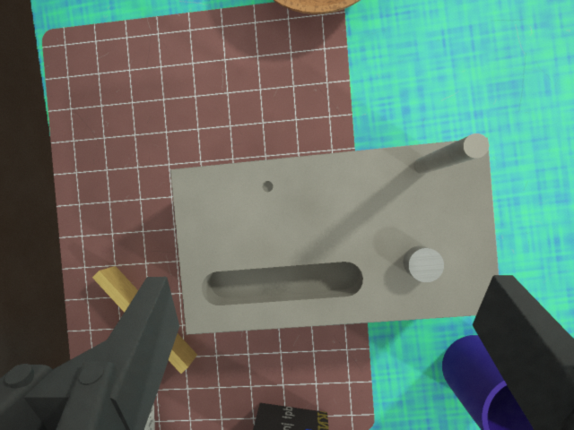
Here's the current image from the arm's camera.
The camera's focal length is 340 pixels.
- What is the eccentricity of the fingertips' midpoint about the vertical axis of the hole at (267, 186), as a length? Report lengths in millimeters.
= 54
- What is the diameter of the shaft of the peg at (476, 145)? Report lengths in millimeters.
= 10
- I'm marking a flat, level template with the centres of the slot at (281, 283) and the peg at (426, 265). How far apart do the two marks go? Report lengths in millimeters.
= 87
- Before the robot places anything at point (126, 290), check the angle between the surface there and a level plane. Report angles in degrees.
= 90
